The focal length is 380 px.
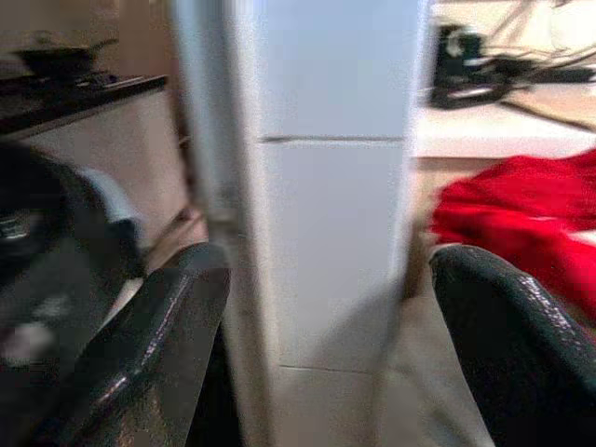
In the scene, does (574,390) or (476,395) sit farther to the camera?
(476,395)

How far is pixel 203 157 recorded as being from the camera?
1.039ft

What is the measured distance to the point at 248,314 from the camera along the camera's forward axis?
40.8 cm

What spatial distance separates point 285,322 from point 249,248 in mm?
106

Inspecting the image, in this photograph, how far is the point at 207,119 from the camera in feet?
0.980

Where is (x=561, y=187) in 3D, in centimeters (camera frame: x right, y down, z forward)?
(26.9, -4.5, 38.0)

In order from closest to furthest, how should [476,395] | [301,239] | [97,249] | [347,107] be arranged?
[476,395]
[97,249]
[347,107]
[301,239]

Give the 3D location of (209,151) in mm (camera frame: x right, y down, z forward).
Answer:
(-78, -67, 312)

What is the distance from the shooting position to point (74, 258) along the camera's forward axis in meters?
0.208

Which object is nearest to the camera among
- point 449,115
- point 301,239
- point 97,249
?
point 97,249

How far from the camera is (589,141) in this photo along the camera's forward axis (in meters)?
0.504

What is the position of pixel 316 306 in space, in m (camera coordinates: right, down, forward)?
(0.016, 0.082, 0.401)

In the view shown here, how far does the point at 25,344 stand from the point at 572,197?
459mm

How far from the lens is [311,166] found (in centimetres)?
31.9

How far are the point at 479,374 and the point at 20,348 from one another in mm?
187

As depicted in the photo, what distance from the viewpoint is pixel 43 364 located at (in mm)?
177

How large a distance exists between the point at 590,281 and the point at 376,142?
0.181 metres

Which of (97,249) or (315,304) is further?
(315,304)

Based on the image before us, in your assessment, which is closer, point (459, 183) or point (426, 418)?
point (426, 418)

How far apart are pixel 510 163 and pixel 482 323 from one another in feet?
1.294

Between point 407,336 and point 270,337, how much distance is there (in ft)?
0.496

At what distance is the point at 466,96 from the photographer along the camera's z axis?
2.195ft

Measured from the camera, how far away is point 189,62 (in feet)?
0.904
